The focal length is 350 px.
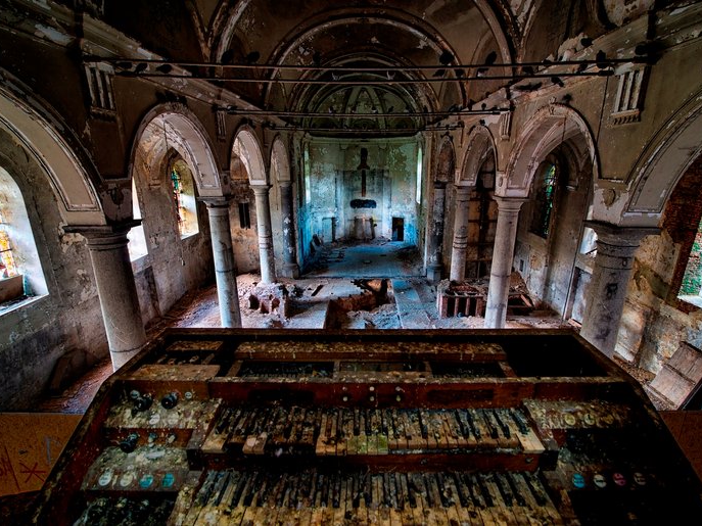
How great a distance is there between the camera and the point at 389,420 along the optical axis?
321 centimetres

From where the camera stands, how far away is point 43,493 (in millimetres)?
2566

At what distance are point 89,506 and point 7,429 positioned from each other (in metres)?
2.47

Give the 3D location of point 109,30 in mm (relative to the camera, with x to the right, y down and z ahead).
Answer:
(-3193, -3095, 4770)

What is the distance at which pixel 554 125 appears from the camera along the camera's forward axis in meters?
6.90

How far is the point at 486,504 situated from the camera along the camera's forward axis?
2.72m

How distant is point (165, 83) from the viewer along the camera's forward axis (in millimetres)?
6193

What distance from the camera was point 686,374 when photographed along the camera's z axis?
24.4 feet

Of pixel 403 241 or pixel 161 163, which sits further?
pixel 403 241

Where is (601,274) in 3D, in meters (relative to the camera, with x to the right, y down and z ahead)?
(3.97, 0.18, 5.44)

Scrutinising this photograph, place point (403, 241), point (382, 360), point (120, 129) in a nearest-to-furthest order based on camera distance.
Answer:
point (382, 360) < point (120, 129) < point (403, 241)

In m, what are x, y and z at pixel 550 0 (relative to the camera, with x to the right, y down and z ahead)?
(3.55, -4.67, 6.13)

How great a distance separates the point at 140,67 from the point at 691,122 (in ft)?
23.6

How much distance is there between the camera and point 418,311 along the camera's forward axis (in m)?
12.3

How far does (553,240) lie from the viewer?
12.2 meters

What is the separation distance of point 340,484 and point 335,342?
1599 mm

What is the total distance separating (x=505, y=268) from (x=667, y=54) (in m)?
5.47

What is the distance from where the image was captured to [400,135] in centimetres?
2067

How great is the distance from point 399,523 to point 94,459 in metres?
2.63

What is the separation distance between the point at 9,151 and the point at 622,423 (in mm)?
10731

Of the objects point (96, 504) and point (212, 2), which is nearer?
point (96, 504)

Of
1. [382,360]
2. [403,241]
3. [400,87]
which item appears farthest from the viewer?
[403,241]

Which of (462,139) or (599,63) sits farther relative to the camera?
(462,139)
